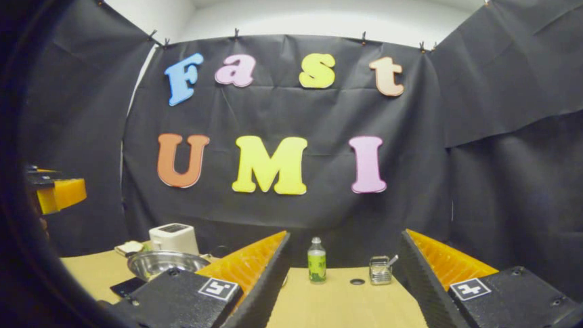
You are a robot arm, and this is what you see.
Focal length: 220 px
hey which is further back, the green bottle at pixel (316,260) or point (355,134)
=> Point (355,134).
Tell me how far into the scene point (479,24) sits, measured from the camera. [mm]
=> 504 millimetres.
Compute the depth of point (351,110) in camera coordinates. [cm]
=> 106.3 centimetres.
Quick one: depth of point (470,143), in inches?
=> 28.2 inches.
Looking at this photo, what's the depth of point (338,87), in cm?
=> 112.8 centimetres.
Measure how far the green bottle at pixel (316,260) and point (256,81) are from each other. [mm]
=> 1064 millimetres.
